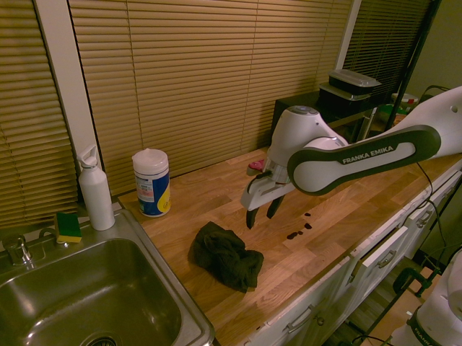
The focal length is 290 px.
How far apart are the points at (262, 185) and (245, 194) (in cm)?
5.3
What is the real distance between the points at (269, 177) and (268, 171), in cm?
1.9
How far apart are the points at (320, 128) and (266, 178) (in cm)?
17.3
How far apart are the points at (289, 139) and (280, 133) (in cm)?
2.7
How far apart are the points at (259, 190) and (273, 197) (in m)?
0.09
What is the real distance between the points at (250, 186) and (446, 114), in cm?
39.1
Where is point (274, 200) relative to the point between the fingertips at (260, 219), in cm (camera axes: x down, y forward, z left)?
-5.5, -0.3, -3.9
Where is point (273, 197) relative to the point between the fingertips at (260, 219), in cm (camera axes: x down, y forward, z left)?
-7.2, -8.0, -2.4
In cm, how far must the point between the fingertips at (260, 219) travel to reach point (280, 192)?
11.7
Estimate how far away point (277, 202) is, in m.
0.83
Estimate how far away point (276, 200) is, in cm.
82.9
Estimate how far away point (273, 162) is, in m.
0.69
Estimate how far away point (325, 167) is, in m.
0.54
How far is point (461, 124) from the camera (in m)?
0.46
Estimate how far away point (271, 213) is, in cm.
85.7
